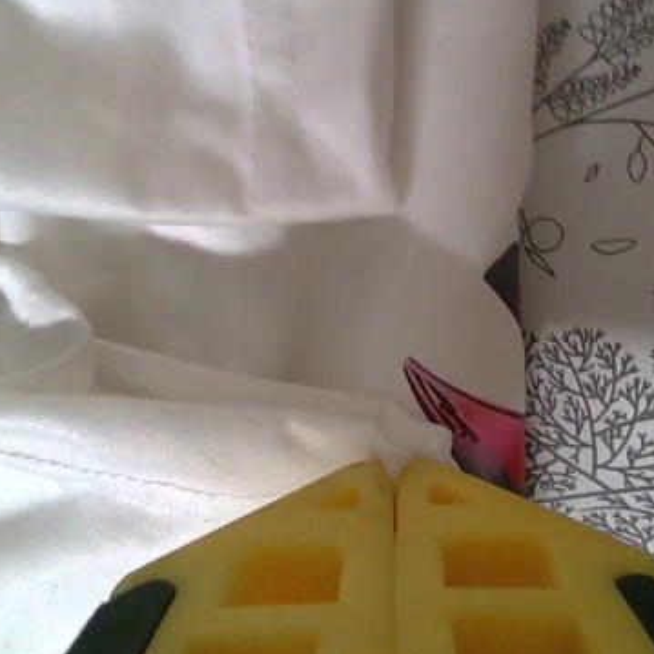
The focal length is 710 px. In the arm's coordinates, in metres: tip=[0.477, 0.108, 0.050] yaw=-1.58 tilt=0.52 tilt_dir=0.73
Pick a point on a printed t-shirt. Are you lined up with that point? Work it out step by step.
Printed t-shirt: at (124, 26)
Going straight down, the gripper lands at: (439, 440)
Offset right in the image ≈ -0.053 m
Offset up in the image ≈ 0.069 m
Image right, in the arm's axes = (cos(yaw), sin(yaw)) = (cos(-1.58), sin(-1.58)) = (-0.009, -1.000)
Image up, in the arm's axes = (-sin(yaw), cos(yaw)) = (1.000, -0.009)
Move = offset right × image right + offset up × image up = -0.053 × (-0.009, -1.000) + 0.069 × (1.000, -0.009) = (0.069, 0.052) m
New position = tip + move = (0.477, 0.108) + (0.069, 0.052) = (0.546, 0.160) m
Distance to move = √(0.069² + 0.052²) = 0.086 m
Lined up (within 0.02 m)? 0.086 ≥ 0.02, so no
